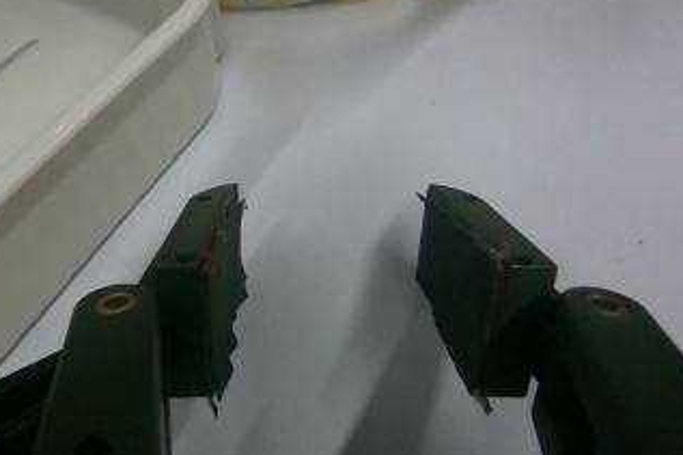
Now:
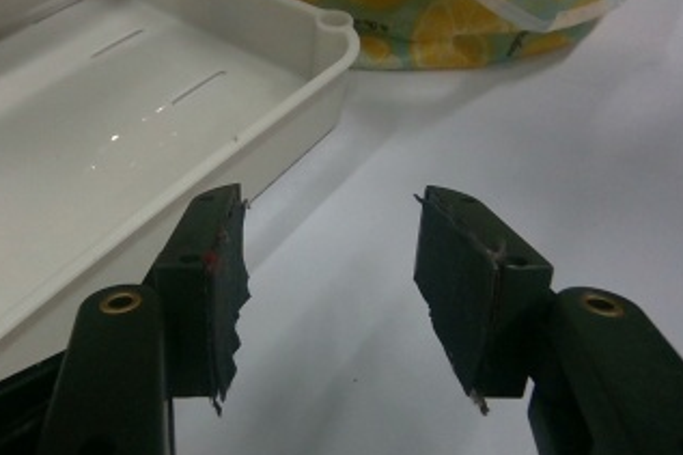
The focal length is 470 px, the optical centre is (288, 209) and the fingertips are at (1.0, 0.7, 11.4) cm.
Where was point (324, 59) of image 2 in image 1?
out of view
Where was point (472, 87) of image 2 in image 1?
[431, 12]
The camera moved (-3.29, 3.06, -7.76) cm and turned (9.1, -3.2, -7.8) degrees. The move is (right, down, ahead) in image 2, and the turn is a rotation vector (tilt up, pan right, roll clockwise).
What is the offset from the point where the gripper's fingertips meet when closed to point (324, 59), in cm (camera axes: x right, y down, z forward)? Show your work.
Match in image 1: out of view, so can't triangulate
Depth ≈ 21.1 cm
Right of the camera = (x - centre x) * depth / focal length = (324 - 288) * 21.1 / 470 = 1.6 cm
Down from the camera = (y - centre y) * depth / focal length = (59 - 209) * 21.1 / 470 = -6.7 cm
From the fingertips = (right, down, depth) - fingertips = (1.6, -6.7, 21.1) - (1.0, 0.7, 11.4) = (0.6, -7.4, 9.7) cm
Between the fingers? no
